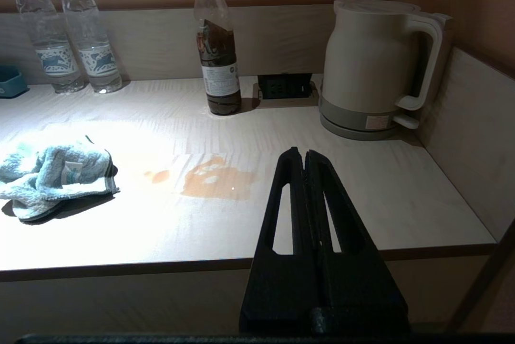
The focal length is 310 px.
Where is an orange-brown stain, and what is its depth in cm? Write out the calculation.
Location: (215, 180)
Edges: (186, 175), (254, 179)
Apparent size = sqrt((254 - 186)^2 + (179 - 175)^2) = 68 px
Physical size ≈ 9.9 cm
Depth = focal length * physical size / apparent size = 310 * 9.9 / 68 = 45.1 cm
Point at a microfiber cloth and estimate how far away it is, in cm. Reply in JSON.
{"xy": [56, 171], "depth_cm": 37.2}
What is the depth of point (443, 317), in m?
0.417
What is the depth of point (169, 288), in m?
0.348
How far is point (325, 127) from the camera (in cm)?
54.0
